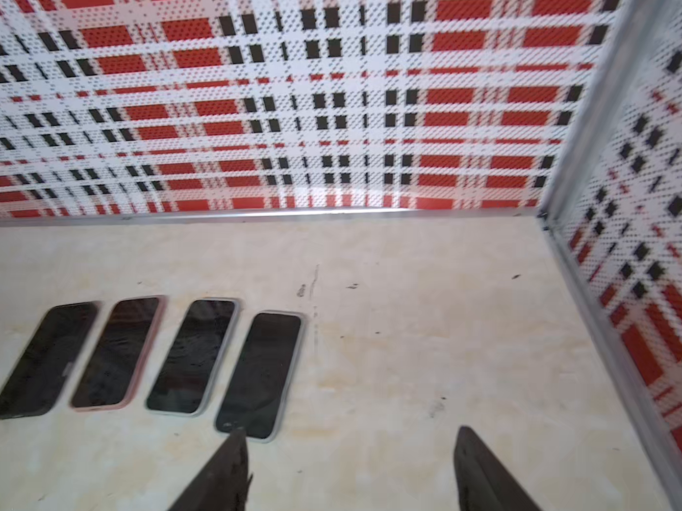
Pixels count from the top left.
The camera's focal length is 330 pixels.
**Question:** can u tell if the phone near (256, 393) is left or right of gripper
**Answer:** left

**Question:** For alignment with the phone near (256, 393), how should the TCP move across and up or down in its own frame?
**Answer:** Go 0.100 meters left and 0.211 meters down.

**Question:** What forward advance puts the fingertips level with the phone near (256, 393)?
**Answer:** 0.217 meters from the fingertips.

